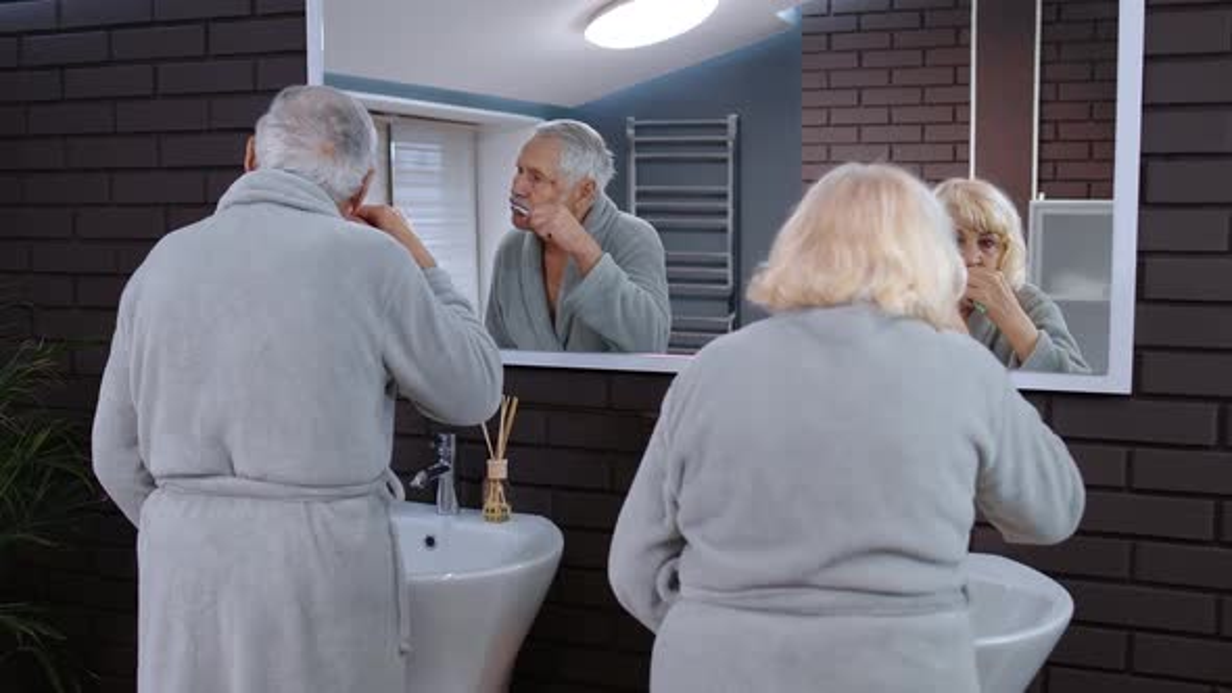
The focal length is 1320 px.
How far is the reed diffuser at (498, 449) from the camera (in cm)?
246.1
